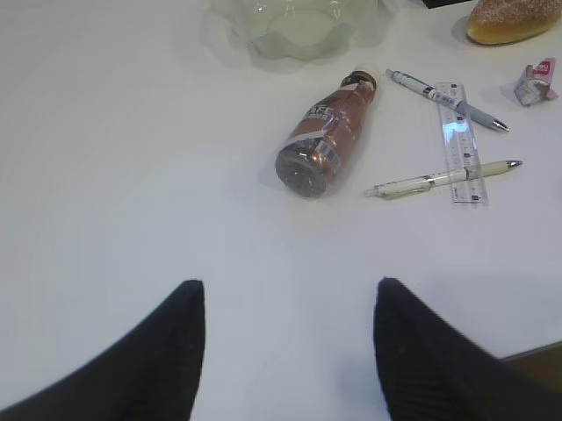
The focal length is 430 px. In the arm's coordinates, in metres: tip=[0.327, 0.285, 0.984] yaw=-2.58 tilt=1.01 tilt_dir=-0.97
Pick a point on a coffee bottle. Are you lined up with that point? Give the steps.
Coffee bottle: pixel (329, 132)
Where the gripper would land, going straight down: below the picture
Offset right in the picture ≈ 0.028 m
Offset up in the picture ≈ 0.230 m
Picture right, in the arm's axes = (cos(yaw), sin(yaw)) = (cos(-2.58), sin(-2.58)) = (-0.846, -0.533)
Picture up, in the arm's axes = (-sin(yaw), cos(yaw)) = (0.533, -0.846)
Move = offset right × picture right + offset up × picture up = 0.028 × (-0.846, -0.533) + 0.230 × (0.533, -0.846) = (0.099, -0.210) m
Goal = tip + move = (0.327, 0.285) + (0.099, -0.210) = (0.426, 0.075) m
Length of the move = √(0.099² + (-0.210)²) = 0.232 m
Lined up (within 0.02 m)? 0.232 ≥ 0.02, so no
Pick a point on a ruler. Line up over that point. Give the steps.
Ruler: pixel (458, 141)
Where the gripper would land, going straight down: below the picture
Offset right in the picture ≈ 0.158 m
Offset up in the picture ≈ 0.259 m
Picture right, in the arm's axes = (cos(yaw), sin(yaw)) = (cos(-2.58), sin(-2.58)) = (-0.846, -0.533)
Picture up, in the arm's axes = (-sin(yaw), cos(yaw)) = (0.533, -0.846)
Move = offset right × picture right + offset up × picture up = 0.158 × (-0.846, -0.533) + 0.259 × (0.533, -0.846) = (0.004, -0.303) m
Goal = tip + move = (0.327, 0.285) + (0.004, -0.303) = (0.331, -0.018) m
Length of the move = √(0.004² + (-0.303)²) = 0.303 m
Lined up to begin with (within 0.02 m)? 0.303 ≥ 0.02, so no
